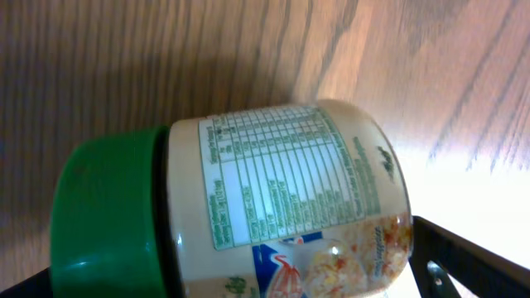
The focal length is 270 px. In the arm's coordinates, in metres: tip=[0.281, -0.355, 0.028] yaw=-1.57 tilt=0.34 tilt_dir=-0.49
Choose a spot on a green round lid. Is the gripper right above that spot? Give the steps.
Green round lid: at (105, 261)
Spot straight below the gripper: (262, 246)
Error right in the picture ≈ -0.039 m
Error up in the picture ≈ 0.014 m (as if seen from straight overhead; perspective puts the point's pixel below the landing spot)
Picture right, in the arm's axes = (cos(yaw), sin(yaw)) = (cos(-1.57), sin(-1.57)) = (0.001, -1.000)
Picture up, in the arm's axes = (-sin(yaw), cos(yaw)) = (1.000, 0.001)
Move = error right · picture right + error up · picture up = -0.039 · (0.001, -1.000) + 0.014 · (1.000, 0.001) = (0.014, 0.039) m
Target = tip + move = (0.281, -0.355) + (0.014, 0.039) = (0.295, -0.316) m
Distance to move = √(0.014² + 0.039²) = 0.041 m
Lined up (within 0.02 m)? 0.041 ≥ 0.02, so no
